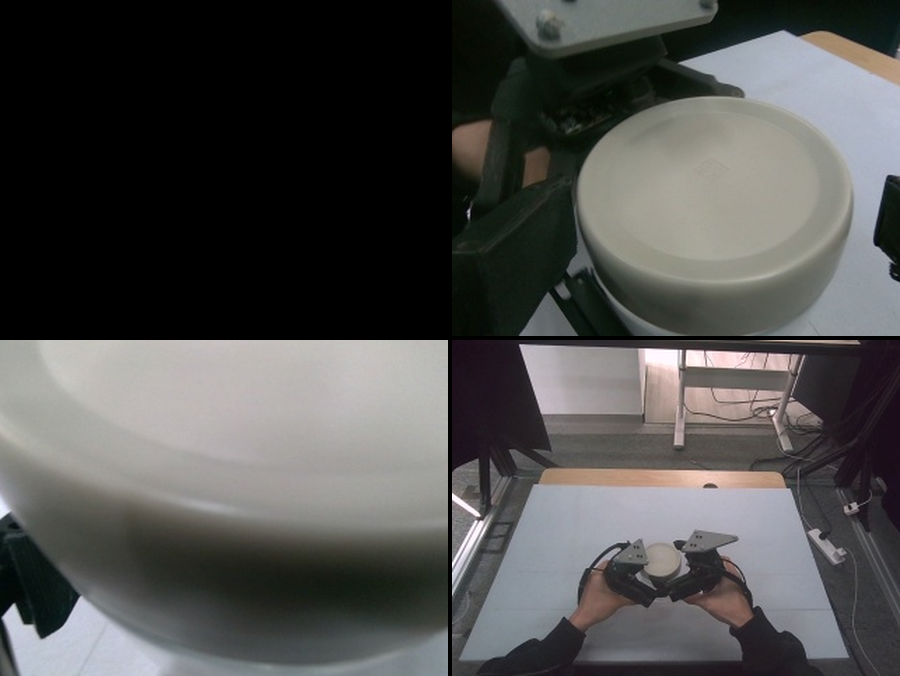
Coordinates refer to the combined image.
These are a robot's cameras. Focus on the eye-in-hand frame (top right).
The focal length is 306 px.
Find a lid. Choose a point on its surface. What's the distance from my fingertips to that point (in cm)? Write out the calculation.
Where the fingertips would meet: pixel (720, 185), depth ≈ 11.2 cm
Lid: pixel (708, 183), depth ≈ 8.3 cm
Forward = object depth - fingertip depth = 8.3 - 11.2 = -2.9 cm
Right of the fingertips ≈ -0.5 cm
Down from the fingertips ≈ -0.2 cm
Straight-line distance = √(forward² + right² + down²) = √((-2.9)² + (-0.5)² + (-0.2)²) = 2.9 cm
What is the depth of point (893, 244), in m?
0.080
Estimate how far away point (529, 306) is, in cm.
6.9
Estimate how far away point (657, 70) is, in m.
0.146
